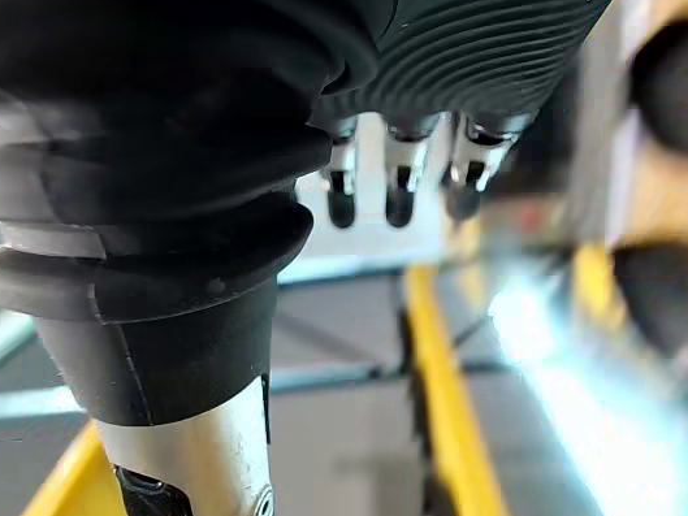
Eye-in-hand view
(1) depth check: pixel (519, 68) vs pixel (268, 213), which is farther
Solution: Pixel (519, 68).
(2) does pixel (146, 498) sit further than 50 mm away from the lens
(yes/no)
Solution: Yes.
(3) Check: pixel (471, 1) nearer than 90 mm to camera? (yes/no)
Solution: Yes.
